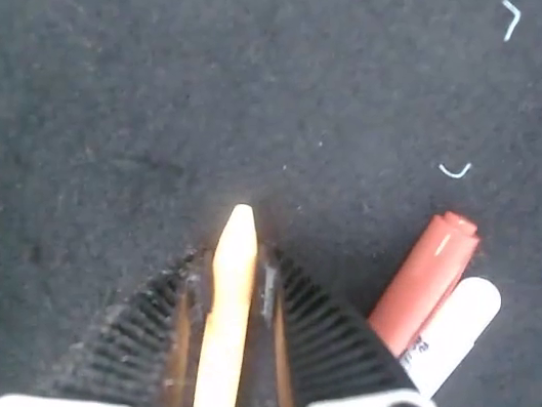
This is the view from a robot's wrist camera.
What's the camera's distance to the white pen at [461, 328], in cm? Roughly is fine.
The depth is 12 centimeters.
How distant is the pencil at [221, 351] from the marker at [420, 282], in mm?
Approximately 53 millimeters.
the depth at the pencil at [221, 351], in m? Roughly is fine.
It's roughly 0.12 meters from the lens.
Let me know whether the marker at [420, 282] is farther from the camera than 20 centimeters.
no
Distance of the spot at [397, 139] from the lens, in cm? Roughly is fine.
Looks like 11 centimeters.
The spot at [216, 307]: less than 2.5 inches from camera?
no
